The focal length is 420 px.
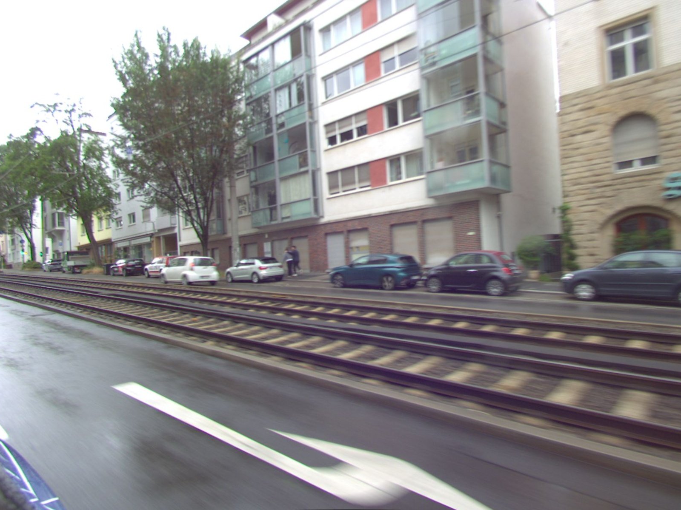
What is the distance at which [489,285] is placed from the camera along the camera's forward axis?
1394cm

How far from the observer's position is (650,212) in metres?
14.9

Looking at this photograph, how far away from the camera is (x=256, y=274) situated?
2294 cm

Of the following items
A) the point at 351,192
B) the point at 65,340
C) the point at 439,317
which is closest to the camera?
the point at 65,340

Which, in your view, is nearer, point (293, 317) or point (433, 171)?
point (293, 317)

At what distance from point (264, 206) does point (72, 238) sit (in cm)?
4526

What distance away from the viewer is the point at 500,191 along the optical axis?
63.0ft

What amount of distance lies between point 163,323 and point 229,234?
2249cm

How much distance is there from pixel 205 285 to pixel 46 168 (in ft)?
78.9

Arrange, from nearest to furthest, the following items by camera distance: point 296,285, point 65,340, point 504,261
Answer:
point 65,340 < point 504,261 < point 296,285

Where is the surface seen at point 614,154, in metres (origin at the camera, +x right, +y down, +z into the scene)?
(10.13, -3.63, 15.38)

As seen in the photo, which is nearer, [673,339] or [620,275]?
[673,339]

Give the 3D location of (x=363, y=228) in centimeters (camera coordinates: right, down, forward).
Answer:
(130, -147, 2366)

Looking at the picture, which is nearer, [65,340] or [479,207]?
[65,340]

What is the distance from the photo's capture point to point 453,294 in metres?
15.2

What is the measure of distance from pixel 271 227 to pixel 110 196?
20751 mm

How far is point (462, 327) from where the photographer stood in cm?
912

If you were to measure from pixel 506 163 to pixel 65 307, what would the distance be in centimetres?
1884

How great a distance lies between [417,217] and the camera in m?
21.2

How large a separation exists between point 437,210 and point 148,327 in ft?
46.9

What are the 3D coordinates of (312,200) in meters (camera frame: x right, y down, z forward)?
(-1.66, -3.20, 25.64)

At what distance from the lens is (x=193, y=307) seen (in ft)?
43.2

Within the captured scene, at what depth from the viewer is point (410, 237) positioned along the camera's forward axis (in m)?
21.8
